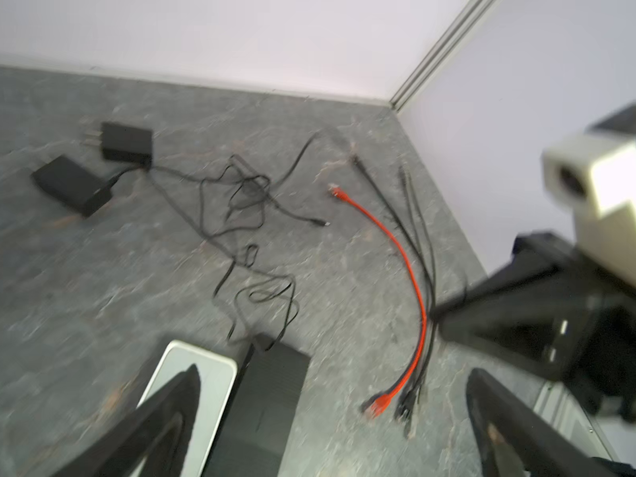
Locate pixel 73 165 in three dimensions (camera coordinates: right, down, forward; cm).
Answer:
(-24.5, -6.8, 27.7)

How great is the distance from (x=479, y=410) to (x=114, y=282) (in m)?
0.32

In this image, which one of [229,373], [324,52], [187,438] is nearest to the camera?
[187,438]

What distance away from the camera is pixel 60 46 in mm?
332

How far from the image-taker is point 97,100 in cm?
34.2

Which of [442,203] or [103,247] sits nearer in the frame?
[103,247]

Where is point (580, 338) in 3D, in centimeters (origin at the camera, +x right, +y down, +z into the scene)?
(14.8, 5.3, 14.8)

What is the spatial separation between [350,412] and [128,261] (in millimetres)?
304

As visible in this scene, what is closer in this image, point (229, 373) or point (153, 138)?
point (229, 373)

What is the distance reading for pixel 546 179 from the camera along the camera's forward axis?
147 millimetres

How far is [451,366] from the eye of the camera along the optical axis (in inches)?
17.60

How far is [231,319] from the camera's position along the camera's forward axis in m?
0.32

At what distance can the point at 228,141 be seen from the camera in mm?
413

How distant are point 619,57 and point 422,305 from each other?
1.745 ft

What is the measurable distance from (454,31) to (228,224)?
66.7cm

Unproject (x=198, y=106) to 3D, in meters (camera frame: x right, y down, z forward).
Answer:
(-0.182, -0.188, 0.412)

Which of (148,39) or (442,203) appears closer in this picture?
(148,39)

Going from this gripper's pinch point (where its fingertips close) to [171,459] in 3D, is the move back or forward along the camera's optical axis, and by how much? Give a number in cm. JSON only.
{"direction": "back", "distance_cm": 1.7}

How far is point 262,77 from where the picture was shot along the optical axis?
49.6 cm

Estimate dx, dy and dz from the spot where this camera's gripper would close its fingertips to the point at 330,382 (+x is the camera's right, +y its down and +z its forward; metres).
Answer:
(0.014, 0.120, 0.245)

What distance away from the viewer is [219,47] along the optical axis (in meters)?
0.42

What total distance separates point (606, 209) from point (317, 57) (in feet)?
1.73

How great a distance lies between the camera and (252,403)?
270mm

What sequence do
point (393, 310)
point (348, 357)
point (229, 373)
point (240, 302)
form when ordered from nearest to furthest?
point (229, 373)
point (240, 302)
point (348, 357)
point (393, 310)

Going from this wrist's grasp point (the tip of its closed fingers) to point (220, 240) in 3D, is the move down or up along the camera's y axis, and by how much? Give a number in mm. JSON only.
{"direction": "up", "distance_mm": 47}

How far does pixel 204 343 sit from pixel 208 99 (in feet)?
1.12

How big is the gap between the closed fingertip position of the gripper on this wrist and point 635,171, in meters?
0.16
